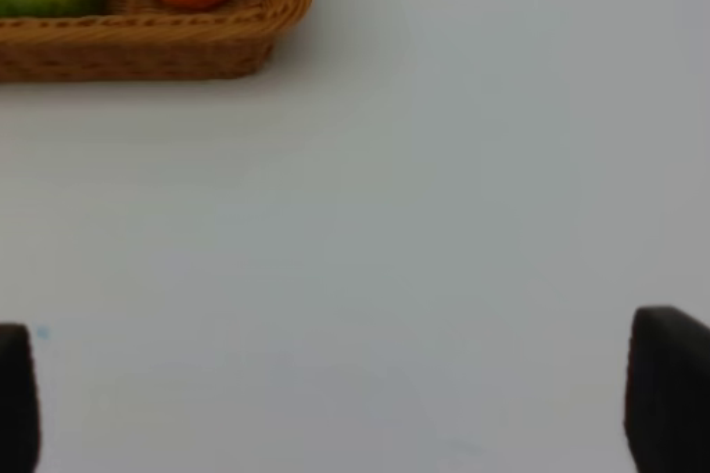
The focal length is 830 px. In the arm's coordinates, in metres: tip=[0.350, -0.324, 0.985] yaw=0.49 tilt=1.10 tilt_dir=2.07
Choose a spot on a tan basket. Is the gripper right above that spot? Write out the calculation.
Tan basket: pixel (96, 43)
Where the gripper would land: below the picture
Gap right in the picture ~ -0.127 m
Gap up in the picture ~ 0.304 m
Picture right, in the arm's axes = (cos(yaw), sin(yaw)) = (cos(0.49), sin(0.49)) = (0.882, 0.471)
Picture up, in the arm's axes = (-sin(yaw), cos(yaw)) = (-0.471, 0.882)
Move = gap right * picture right + gap up * picture up = -0.127 * (0.882, 0.471) + 0.304 * (-0.471, 0.882) = (-0.255, 0.208) m
Target = tip + move = (0.350, -0.324) + (-0.255, 0.208) = (0.095, -0.116) m
Distance to move = sqrt((-0.255)**2 + 0.208**2) = 0.329 m
Lined up (within 0.02 m)? 0.329 >= 0.02, so no
